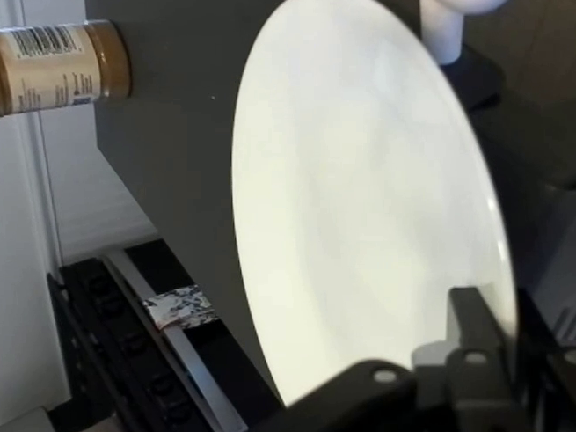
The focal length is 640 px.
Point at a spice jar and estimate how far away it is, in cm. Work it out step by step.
Position in the image: (18, 71)
Opposite edges: (13, 28), (20, 112)
Span in the image = √((20 − 13)² + (112 − 28)²) = 84 px
Actual span ≈ 4.4 cm
Distance = focal length × actual span ÷ span in the image = 640 × 4.4 ÷ 84 = 33.5 cm
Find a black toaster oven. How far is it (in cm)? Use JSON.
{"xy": [178, 80], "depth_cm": 31.3}
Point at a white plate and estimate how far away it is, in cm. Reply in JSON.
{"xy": [352, 170], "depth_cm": 20.2}
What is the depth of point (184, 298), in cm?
167.1
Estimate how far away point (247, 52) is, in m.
0.251
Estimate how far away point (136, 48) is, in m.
0.346
